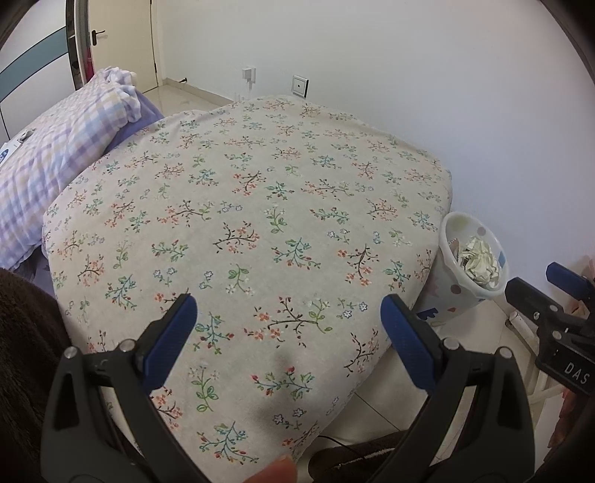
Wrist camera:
- what's the real distance the spot at (292,49) to the spot at (454,178)
Options: 816 millimetres | 513 millimetres | 322 millimetres
- 816 millimetres
- what's the real distance the spot at (310,109) to the spot at (177,190)
Options: 265 millimetres | 396 millimetres | 178 millimetres
- 396 millimetres
- what's the real distance the spot at (404,61) to the spot at (161,90)
Options: 2510 millimetres | 1469 millimetres | 503 millimetres | 859 millimetres
- 2510 millimetres
- What's the depth to the spot at (317,336)?
Options: 202 millimetres | 108 millimetres
- 202 millimetres
